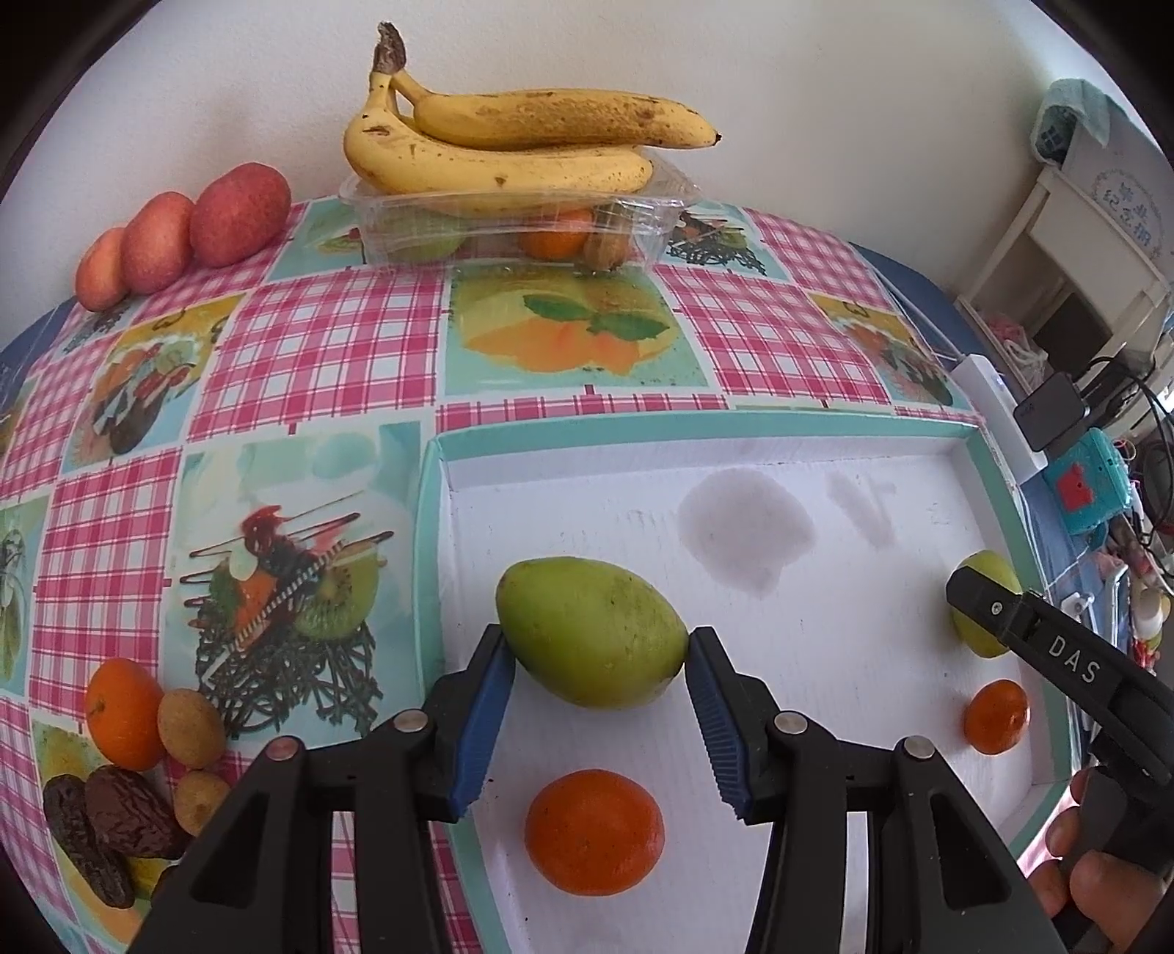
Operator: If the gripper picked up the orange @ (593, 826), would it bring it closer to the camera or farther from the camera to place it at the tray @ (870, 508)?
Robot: farther
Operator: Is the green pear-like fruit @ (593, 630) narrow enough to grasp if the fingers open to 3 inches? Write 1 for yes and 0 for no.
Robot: 1
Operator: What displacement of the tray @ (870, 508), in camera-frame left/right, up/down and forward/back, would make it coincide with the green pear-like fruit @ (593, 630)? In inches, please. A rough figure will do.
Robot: 5 to the left, 1 down, 3 back
